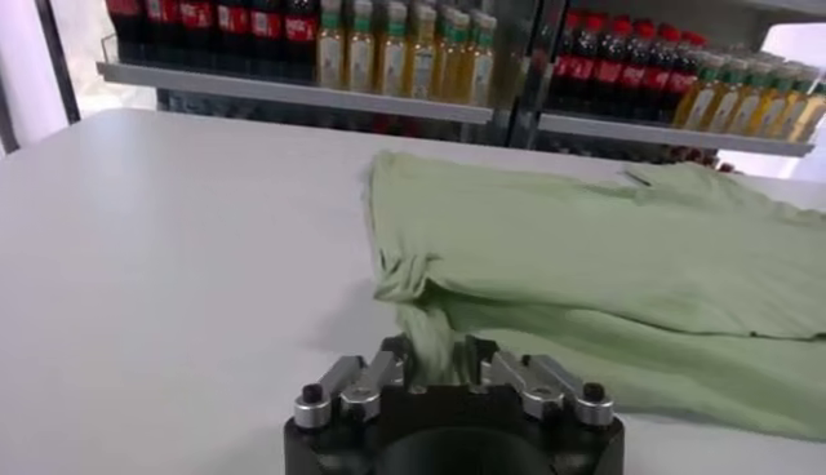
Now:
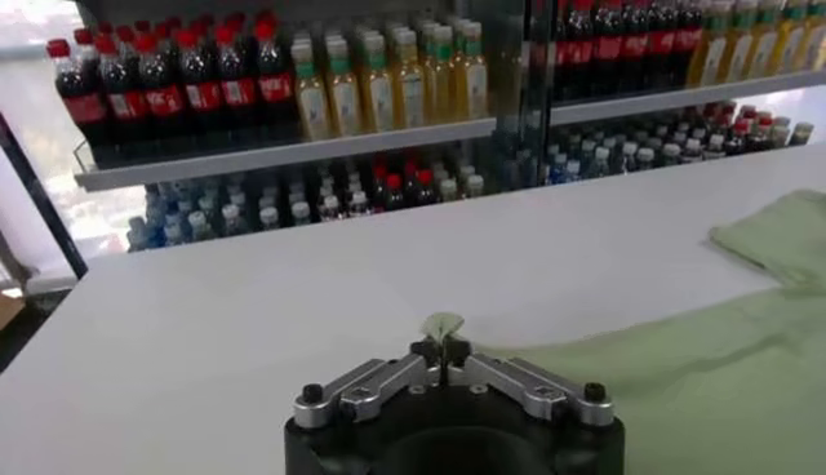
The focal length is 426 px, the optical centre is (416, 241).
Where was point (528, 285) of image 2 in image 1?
[457, 198]
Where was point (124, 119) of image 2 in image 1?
[155, 21]
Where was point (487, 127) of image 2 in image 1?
[483, 116]
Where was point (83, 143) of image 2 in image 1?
[112, 36]
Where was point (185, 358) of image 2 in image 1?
[167, 177]
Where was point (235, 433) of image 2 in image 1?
[194, 223]
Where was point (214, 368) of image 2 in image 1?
[189, 188]
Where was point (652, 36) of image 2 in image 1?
[648, 71]
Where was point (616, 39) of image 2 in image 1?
[616, 65]
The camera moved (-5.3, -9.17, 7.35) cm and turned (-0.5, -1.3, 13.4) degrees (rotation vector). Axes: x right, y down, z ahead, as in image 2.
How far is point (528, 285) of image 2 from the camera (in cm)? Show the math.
Match in image 1: (457, 198)
Lens distortion: small
Corrected for the turn = (457, 198) rotated by (0.5, 1.3, -13.4) degrees = (455, 185)
Disparity in y = 185 - 285 = -100 px
Pixels from centre = 185 - 241 = -56 px
Depth = (focal length * move down - pixels from centre * move ahead) / disparity = (426 * (-9.17) - (-56) * 7.35) / (-100) = (-3906.42 - (-411.6)) / (-100) = -3494.82 / (-100) = 34.9 cm
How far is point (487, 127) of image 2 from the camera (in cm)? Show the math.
Match in image 1: (483, 116)
Lens distortion: small
Corrected for the turn = (483, 116) rotated by (0.5, 1.3, -13.4) degrees = (462, 98)
Disparity in y = 98 - 127 = -29 px
Pixels from centre = 98 - 241 = -143 px
Depth = (focal length * move down - pixels from centre * move ahead) / disparity = (426 * (-9.17) - (-143) * 7.35) / (-29) = (-3906.42 - (-1051.05)) / (-29) = -2855.37 / (-29) = 98.5 cm
